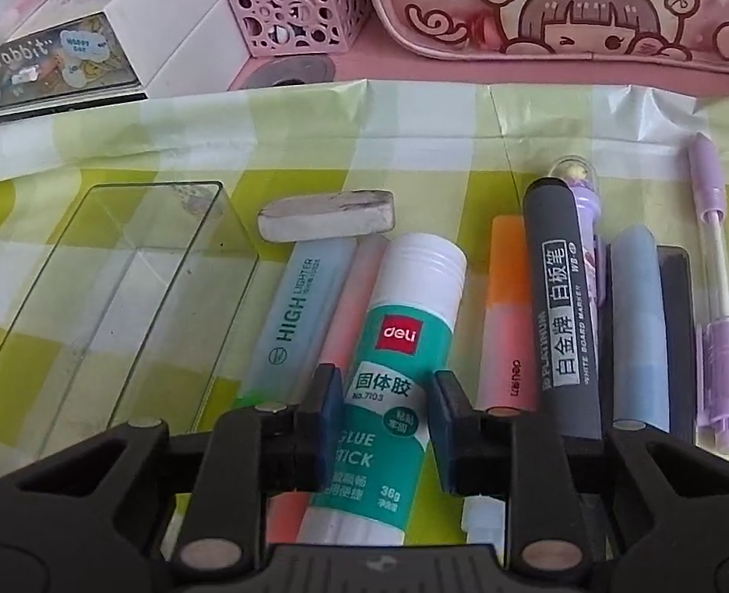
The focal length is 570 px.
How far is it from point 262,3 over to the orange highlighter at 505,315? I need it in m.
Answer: I get 0.238 m.
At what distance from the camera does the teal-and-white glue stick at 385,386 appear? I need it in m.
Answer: The depth is 0.138 m.
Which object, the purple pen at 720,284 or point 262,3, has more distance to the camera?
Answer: It's point 262,3.
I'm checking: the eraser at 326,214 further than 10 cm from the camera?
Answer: Yes.
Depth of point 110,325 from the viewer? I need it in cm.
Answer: That's 24.1 cm.
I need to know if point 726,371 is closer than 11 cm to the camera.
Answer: No.
